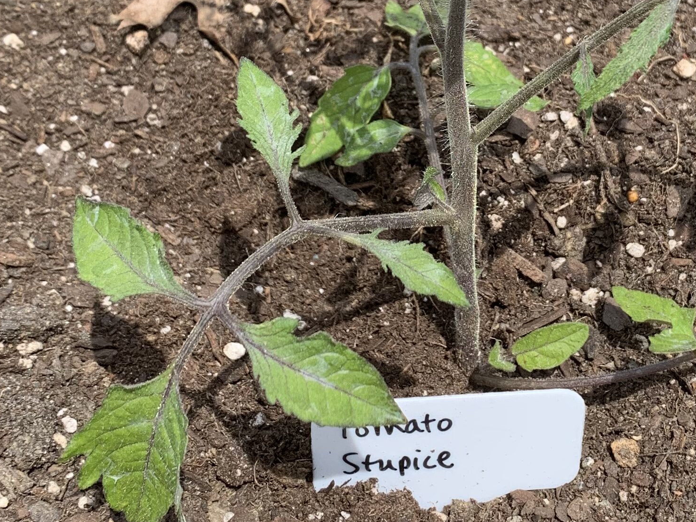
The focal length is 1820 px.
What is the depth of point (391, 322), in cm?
44.0
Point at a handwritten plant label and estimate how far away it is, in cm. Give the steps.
Position in the image: (460, 446)
Edge pixels: (311, 461), (584, 432)
Span in pixels = √((584 - 311)² + (461 - 432)²) = 275 px
Actual span ≈ 6.1 cm
Distance from the camera = focal length × actual span / span in pixels = 1820 × 6.1 / 275 = 40.4 cm
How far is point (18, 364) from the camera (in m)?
0.425
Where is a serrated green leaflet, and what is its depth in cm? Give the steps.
Position in the image: (316, 376)
Edge pixels: (233, 328), (400, 422)
Span in pixels = √((400 - 233)² + (422 - 328)²) = 192 px
Actual span ≈ 3.7 cm
Distance from the camera = focal length × actual span / span in pixels = 1820 × 3.7 / 192 = 35.1 cm
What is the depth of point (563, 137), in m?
0.464
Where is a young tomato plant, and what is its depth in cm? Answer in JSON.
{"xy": [451, 83], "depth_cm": 35.9}
